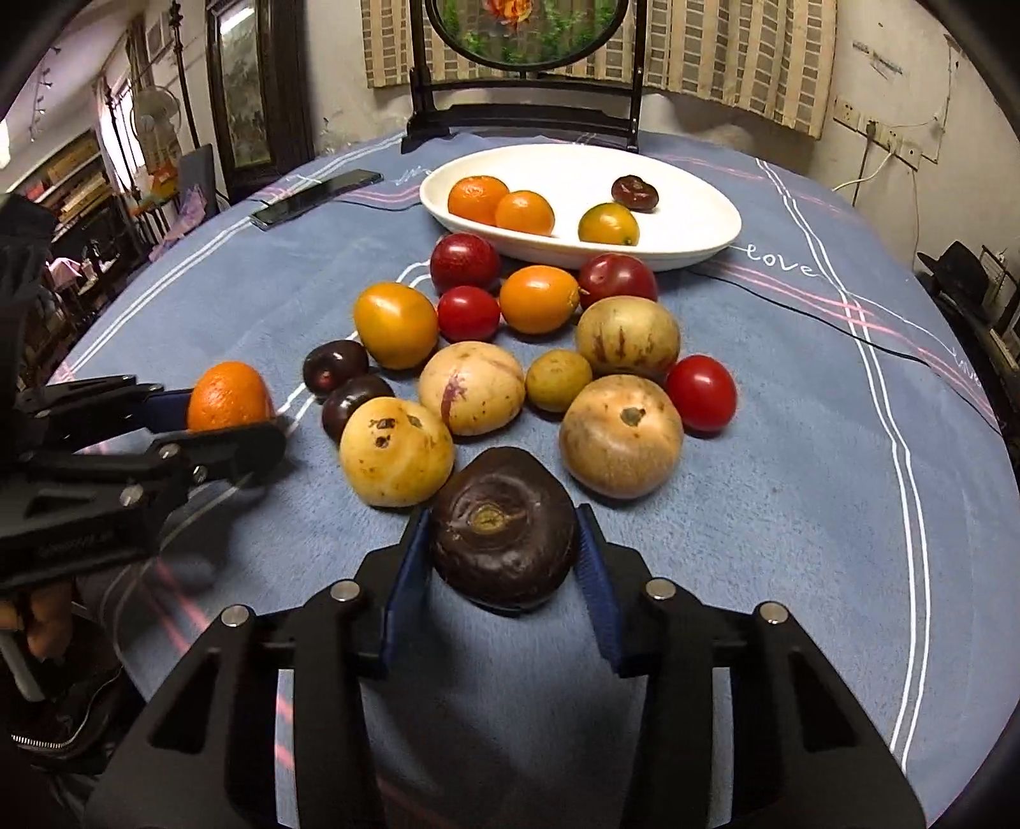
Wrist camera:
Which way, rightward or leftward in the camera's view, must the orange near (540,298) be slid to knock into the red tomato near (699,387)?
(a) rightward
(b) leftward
a
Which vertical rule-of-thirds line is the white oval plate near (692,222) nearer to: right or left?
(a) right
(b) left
a
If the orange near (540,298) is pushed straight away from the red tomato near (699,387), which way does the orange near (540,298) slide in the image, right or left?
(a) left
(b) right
a
